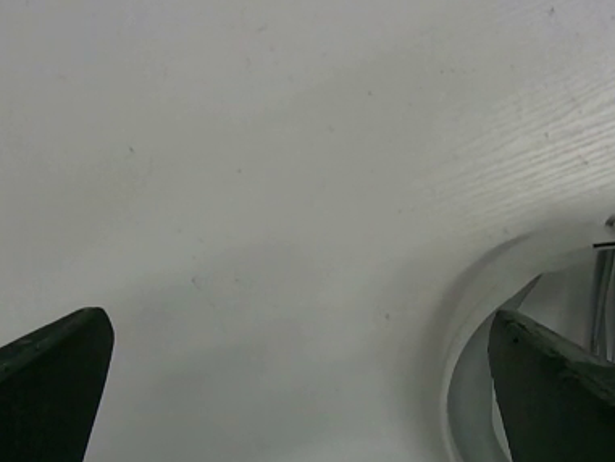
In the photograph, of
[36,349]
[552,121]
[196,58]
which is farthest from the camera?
[196,58]

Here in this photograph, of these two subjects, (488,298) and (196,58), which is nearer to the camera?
(488,298)

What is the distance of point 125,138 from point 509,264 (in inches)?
10.03

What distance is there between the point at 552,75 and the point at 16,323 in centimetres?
37.9

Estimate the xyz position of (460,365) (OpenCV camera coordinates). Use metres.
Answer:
(0.093, 0.082, 0.377)

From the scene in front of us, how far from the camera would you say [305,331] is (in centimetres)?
39.6

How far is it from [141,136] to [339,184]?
0.133m

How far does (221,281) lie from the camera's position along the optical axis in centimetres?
40.4

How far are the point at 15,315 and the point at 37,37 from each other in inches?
7.33

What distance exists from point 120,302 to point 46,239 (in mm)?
67

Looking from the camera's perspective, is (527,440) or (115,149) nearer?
(527,440)

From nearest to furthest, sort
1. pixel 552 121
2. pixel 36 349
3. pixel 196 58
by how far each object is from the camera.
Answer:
pixel 36 349 → pixel 552 121 → pixel 196 58

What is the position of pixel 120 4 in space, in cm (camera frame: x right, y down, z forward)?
(-12.0, -14.6, 41.2)

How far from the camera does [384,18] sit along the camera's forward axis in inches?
15.13

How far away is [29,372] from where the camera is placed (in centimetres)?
11.2

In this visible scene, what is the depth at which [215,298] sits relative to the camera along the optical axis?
0.405 meters

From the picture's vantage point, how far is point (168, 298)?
410 mm

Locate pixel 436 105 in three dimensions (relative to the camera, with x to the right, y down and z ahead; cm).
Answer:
(7.8, -7.5, 38.0)

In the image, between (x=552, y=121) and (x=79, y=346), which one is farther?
(x=552, y=121)

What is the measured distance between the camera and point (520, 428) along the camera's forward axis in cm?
12.4

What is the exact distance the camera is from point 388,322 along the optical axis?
1.270ft

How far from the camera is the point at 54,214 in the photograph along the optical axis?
423 millimetres

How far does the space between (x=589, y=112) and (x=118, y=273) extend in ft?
1.013
